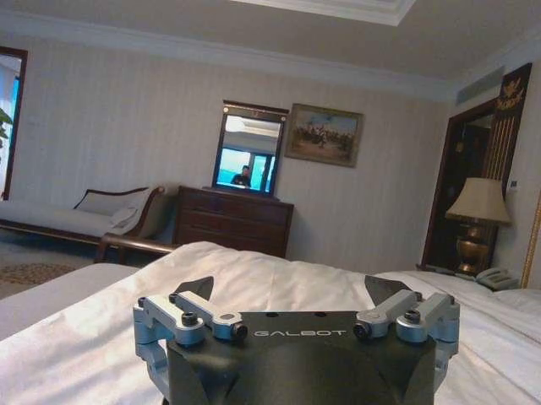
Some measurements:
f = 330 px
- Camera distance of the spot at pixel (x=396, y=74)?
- Around 3.657 m.
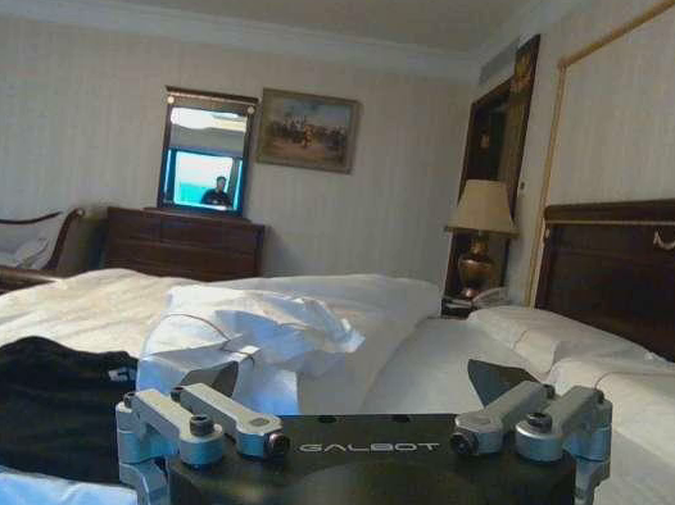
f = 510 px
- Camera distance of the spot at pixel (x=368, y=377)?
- Around 1.171 m.
